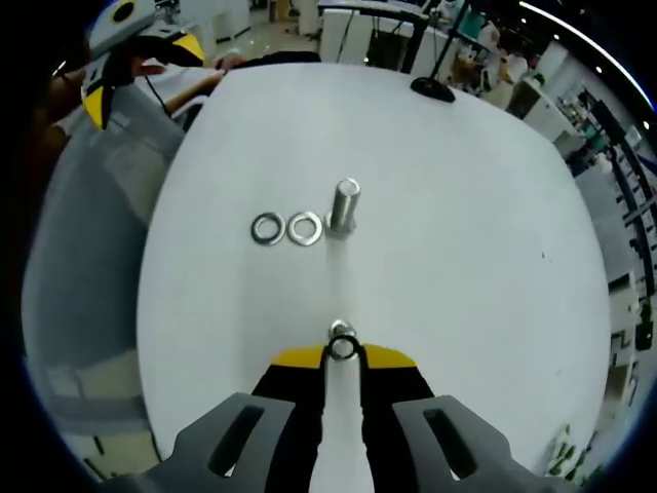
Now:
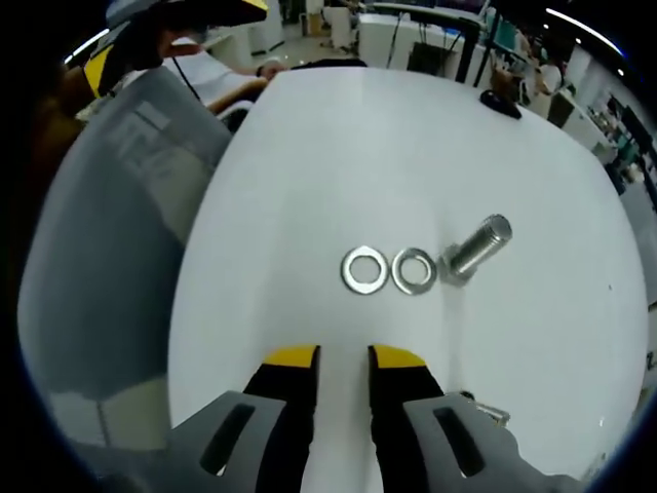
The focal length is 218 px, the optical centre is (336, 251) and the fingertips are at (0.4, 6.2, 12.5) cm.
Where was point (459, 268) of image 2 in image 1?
[336, 223]
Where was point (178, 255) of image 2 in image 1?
[142, 235]
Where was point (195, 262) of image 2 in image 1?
[158, 244]
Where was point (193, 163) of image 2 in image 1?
[152, 156]
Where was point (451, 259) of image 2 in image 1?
[330, 216]
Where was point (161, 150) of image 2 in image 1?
[124, 143]
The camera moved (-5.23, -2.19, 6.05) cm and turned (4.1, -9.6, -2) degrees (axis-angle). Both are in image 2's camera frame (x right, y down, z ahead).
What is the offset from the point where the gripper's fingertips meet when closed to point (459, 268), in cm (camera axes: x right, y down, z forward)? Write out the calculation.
Match in image 1: (336, 223)
Lens distortion: too large to triangulate
Depth ≈ 13.5 cm
Right of the camera ≈ 8.6 cm
Down from the camera ≈ 1.2 cm
From the fingertips = (right, down, depth) - fingertips = (8.6, 1.2, 13.5) - (0.4, 6.2, 12.5) = (8.2, -5.0, 1.0) cm
Between the fingers? no
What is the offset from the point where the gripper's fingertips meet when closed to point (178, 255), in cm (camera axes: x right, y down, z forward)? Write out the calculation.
Match in image 1: (142, 235)
Lens distortion: too large to triangulate
Depth ≈ 18.1 cm
Right of the camera ≈ -16.3 cm
Down from the camera ≈ 0.4 cm
From the fingertips = (right, down, depth) - fingertips = (-16.3, 0.4, 18.1) - (0.4, 6.2, 12.5) = (-16.7, -5.8, 5.6) cm
Between the fingers? no
